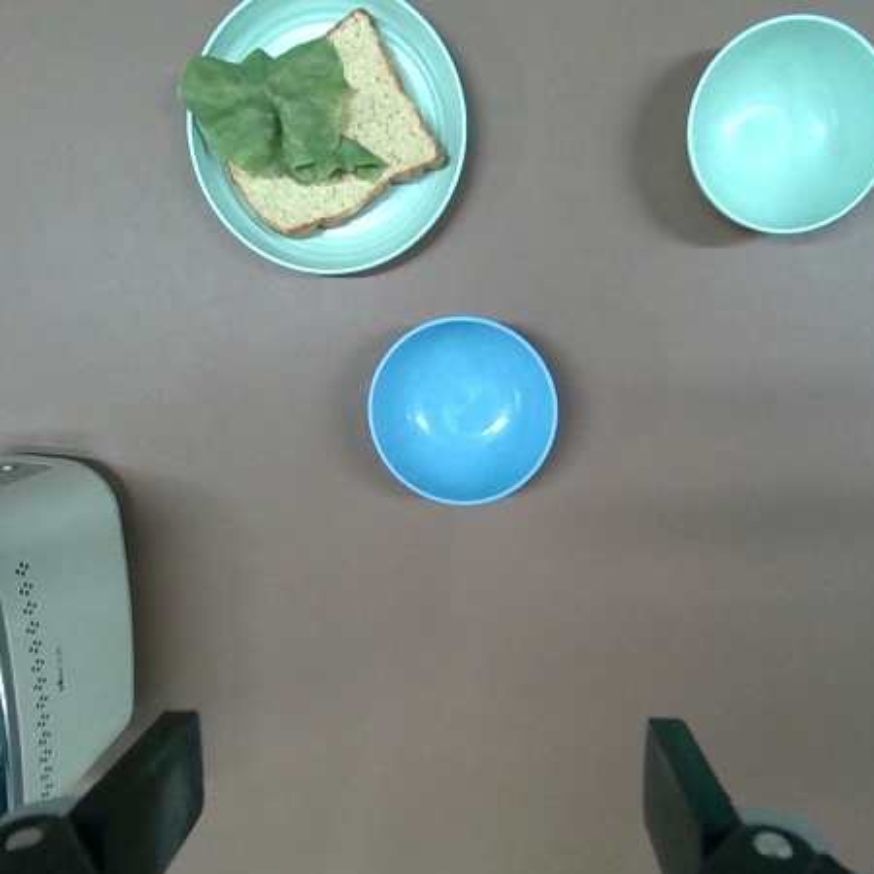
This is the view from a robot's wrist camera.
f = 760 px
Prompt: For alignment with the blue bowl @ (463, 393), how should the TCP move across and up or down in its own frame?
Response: right: 0.3 centimetres / up: 8.8 centimetres

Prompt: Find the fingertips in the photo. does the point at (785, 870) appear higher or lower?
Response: lower

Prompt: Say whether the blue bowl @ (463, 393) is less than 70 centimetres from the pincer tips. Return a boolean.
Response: true

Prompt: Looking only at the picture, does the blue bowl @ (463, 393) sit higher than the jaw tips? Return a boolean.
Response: true

